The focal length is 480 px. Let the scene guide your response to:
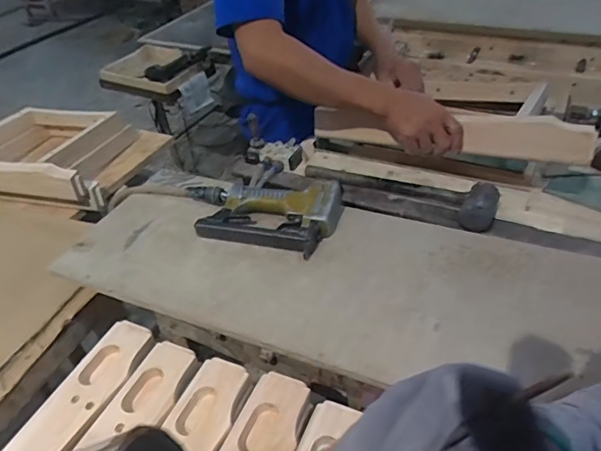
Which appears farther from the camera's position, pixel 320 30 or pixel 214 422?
pixel 320 30

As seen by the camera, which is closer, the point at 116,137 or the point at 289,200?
the point at 289,200

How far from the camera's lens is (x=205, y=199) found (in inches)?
30.48

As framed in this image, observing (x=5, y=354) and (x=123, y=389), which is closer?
(x=123, y=389)

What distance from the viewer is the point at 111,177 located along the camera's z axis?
123.2cm

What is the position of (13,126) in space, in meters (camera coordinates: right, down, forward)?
(-0.821, -0.282, 1.367)

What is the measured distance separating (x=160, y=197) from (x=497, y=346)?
22.13 inches

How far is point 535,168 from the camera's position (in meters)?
0.971

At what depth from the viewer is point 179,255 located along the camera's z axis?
2.236 ft

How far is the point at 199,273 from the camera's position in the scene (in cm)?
65.1

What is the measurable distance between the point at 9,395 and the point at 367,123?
760 mm

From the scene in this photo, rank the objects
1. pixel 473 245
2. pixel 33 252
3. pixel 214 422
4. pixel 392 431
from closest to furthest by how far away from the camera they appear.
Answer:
pixel 392 431
pixel 214 422
pixel 473 245
pixel 33 252

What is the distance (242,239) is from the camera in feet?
2.301

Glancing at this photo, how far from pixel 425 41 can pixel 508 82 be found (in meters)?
0.287

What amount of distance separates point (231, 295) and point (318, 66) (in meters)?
0.439

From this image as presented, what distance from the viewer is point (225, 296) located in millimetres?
613

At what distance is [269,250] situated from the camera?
0.688m

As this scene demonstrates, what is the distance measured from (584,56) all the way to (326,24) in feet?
2.115

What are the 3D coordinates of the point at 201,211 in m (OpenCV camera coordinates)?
(-0.155, -0.021, 0.748)

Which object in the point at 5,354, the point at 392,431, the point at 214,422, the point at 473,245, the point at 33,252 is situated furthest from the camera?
the point at 33,252

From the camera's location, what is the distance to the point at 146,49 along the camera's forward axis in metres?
2.406

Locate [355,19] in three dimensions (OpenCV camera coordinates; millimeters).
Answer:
(146, -549, 1271)

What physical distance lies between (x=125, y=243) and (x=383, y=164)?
48.0 cm
